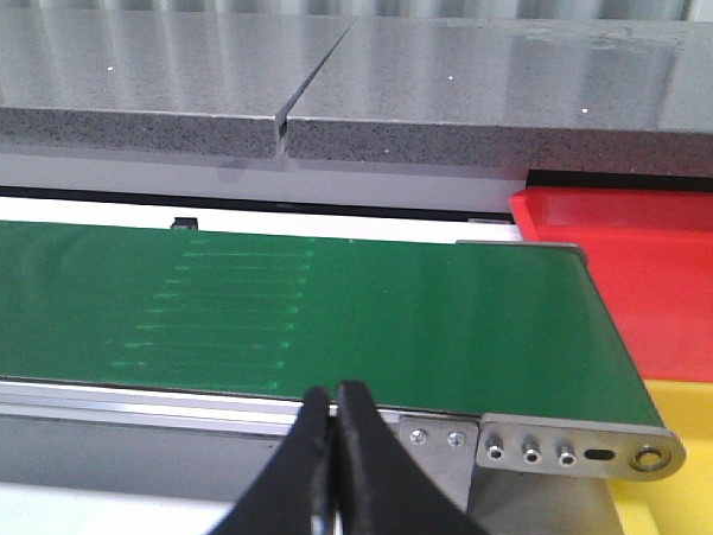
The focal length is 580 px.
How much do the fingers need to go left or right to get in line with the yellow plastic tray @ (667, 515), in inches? 6.3 right
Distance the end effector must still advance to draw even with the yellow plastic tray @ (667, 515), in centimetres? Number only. 13.1
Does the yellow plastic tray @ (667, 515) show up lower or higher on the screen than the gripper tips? lower
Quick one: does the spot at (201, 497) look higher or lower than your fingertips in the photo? lower
